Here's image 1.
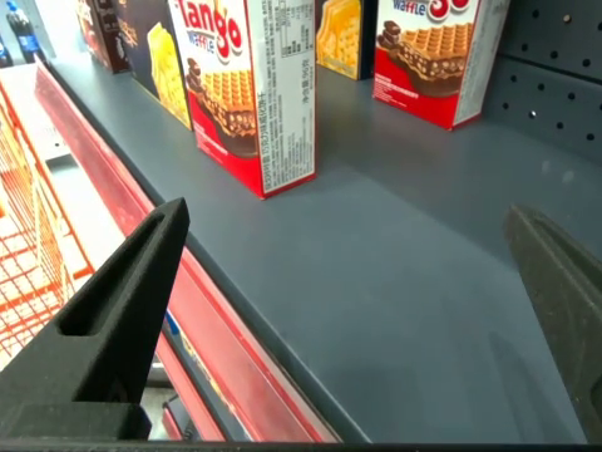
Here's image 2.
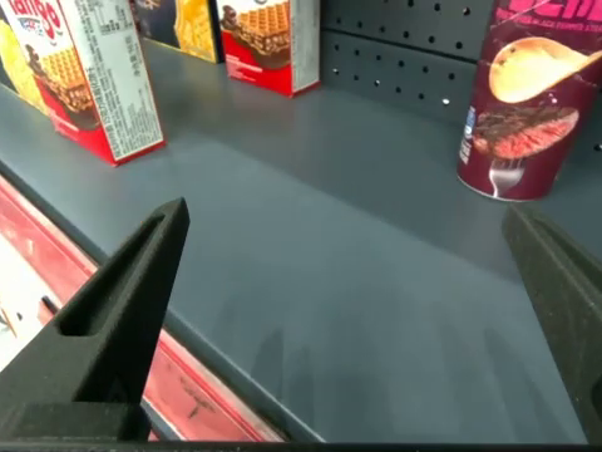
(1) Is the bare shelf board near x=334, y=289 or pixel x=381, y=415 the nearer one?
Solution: Going with pixel x=381, y=415.
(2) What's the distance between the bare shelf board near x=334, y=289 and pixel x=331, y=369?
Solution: 0.047 m or so.
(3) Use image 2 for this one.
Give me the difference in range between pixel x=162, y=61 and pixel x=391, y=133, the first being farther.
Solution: Around 0.143 m deeper.
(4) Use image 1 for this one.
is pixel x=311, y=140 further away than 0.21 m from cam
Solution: Yes.
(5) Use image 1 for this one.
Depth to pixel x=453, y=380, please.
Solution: The camera is 0.176 m from pixel x=453, y=380.
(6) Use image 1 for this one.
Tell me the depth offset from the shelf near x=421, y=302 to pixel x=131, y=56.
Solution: It's 0.203 m farther away.
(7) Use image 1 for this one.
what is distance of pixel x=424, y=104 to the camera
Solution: It's about 0.357 m away.
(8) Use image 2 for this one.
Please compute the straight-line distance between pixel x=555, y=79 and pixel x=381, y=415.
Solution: About 0.203 m.
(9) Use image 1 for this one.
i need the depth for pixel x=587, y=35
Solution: 0.275 m from the camera.
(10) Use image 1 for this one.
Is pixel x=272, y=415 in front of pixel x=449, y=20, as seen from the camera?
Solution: Yes.
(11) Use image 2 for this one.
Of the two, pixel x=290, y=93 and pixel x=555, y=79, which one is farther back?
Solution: Pixel x=290, y=93 is deeper.
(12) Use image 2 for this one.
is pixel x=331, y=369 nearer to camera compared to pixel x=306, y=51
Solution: Yes.
